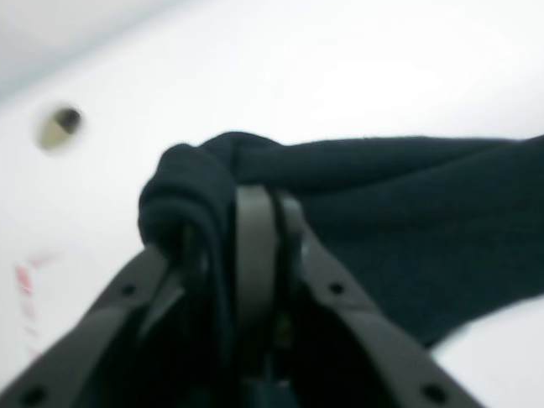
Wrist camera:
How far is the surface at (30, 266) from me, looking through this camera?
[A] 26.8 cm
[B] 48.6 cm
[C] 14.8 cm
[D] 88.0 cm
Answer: [B]
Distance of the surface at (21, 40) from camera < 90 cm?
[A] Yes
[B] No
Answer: [A]
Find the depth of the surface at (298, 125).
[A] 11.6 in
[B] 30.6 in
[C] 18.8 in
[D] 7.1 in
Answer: [C]
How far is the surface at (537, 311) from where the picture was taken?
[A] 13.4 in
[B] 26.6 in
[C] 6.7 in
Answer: [A]
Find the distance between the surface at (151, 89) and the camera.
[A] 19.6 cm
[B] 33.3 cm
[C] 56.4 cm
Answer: [C]
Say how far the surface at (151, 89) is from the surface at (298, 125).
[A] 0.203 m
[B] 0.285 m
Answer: [A]
